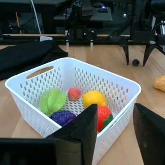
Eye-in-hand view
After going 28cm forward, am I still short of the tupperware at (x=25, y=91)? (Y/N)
N

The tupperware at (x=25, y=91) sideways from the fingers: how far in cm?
15.2cm left

